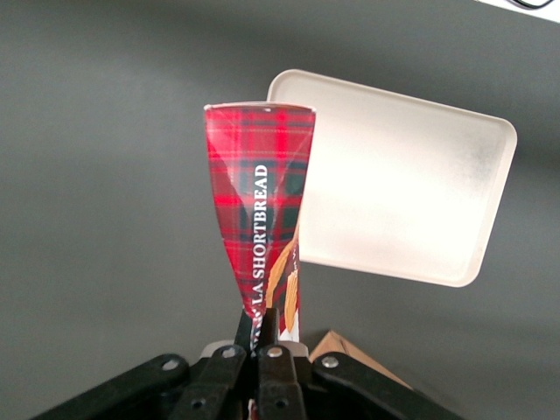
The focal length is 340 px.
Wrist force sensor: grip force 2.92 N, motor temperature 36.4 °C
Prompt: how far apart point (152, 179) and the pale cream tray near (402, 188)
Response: Approximately 0.370 m

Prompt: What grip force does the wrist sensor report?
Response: The grip force is 2.92 N.

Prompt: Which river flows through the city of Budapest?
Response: The Danube

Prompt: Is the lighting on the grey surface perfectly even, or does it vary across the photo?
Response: It varies, with some parts of the surface darker than others.

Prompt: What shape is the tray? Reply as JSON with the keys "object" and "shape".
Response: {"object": "tray", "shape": "rectangle with rounded corners"}

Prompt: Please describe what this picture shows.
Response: A dark gripper holds a crumpled red plaid shortbread package above a grey surface, with an empty pale tray beside it.

